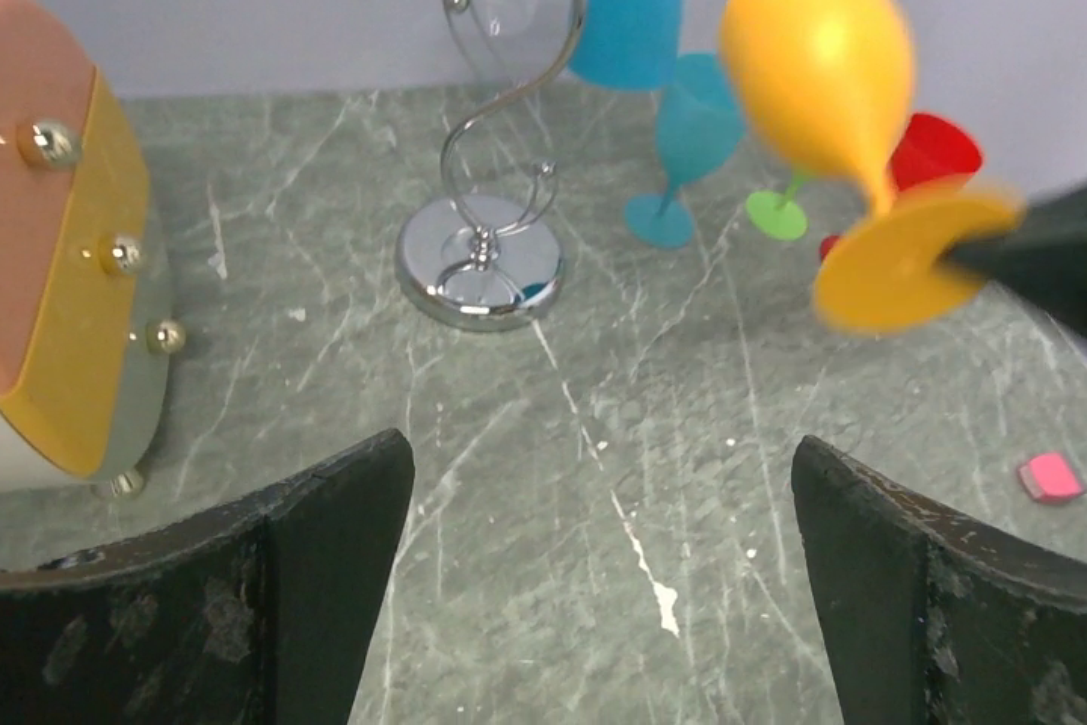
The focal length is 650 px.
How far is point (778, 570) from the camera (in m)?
0.500
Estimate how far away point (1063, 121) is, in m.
0.752
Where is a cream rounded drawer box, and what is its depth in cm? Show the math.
Position in the image: (88, 336)
Endpoints: (86, 58), (86, 484)
Apparent size = 484 - 58 = 426 px
True size ≈ 22.9 cm
Depth = focal length × true size / apparent size = 650 × 22.9 / 426 = 34.9 cm
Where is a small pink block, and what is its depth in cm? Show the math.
Position in the image: (1048, 476)
Endpoints: (1034, 457), (1064, 502)
Apparent size = √((1064 - 1034)² + (502 - 457)²) = 54 px
True size ≈ 4.7 cm
Depth = focal length × true size / apparent size = 650 × 4.7 / 54 = 56.6 cm
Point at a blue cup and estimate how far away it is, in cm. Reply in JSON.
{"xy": [625, 53], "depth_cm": 45.6}
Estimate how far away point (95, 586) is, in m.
0.062
